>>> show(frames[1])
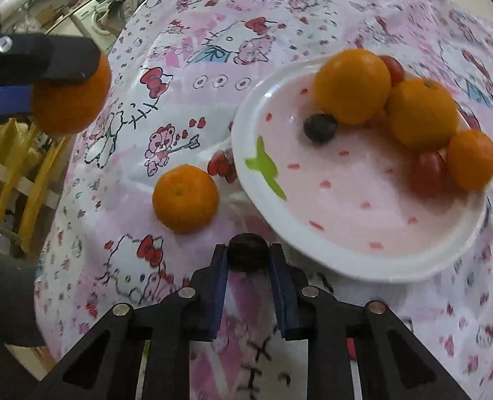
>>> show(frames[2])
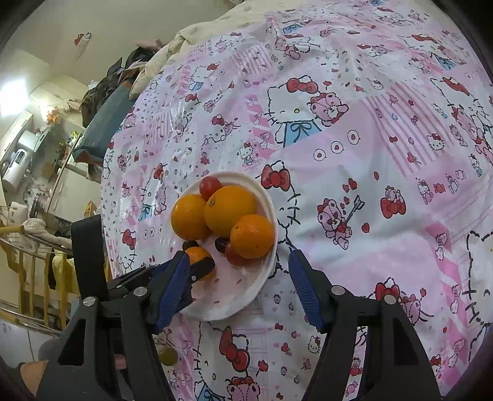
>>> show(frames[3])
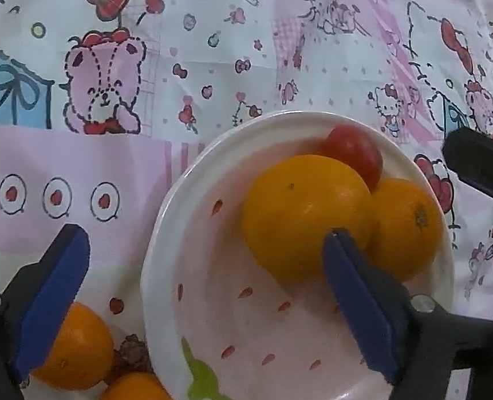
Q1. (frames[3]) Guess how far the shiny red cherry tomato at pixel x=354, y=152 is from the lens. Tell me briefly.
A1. Maybe 18.1 centimeters.

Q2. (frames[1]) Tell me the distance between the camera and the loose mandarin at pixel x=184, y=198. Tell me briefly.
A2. It's 12.9 centimeters away.

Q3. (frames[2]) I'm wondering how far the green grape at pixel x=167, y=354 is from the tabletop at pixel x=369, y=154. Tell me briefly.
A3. Roughly 36.0 centimeters.

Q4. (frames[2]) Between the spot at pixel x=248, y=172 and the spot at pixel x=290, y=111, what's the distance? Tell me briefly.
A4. ~10.8 centimeters

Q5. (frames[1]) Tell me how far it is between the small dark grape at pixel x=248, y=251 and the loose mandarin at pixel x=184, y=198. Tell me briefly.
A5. Around 4.9 centimeters.

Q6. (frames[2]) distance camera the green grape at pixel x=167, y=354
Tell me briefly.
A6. The green grape at pixel x=167, y=354 sits about 20.0 centimeters away.

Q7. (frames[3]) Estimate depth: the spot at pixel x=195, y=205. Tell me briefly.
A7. Depth: 16.6 centimeters.

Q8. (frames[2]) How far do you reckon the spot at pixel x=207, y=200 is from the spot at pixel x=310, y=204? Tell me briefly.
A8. Just about 12.8 centimeters.

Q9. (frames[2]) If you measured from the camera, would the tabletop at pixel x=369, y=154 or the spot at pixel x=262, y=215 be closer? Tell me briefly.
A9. The tabletop at pixel x=369, y=154 is in front.

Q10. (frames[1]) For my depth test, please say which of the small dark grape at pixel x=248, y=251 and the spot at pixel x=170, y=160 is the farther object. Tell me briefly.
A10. I think the spot at pixel x=170, y=160.

